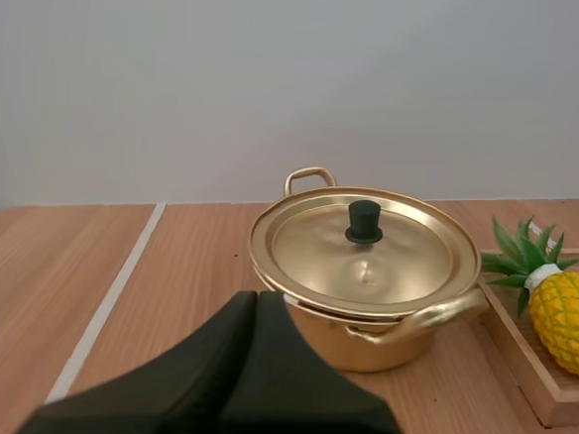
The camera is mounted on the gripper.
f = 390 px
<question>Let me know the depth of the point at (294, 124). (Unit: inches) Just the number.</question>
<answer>17.8</answer>
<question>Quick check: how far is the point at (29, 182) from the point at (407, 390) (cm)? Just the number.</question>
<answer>48.9</answer>
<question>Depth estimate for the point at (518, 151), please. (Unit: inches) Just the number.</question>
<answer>18.6</answer>
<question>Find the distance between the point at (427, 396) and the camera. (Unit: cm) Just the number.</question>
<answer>25.9</answer>
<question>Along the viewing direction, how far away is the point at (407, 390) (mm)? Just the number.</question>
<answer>263</answer>
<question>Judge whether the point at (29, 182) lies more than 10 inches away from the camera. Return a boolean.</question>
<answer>True</answer>
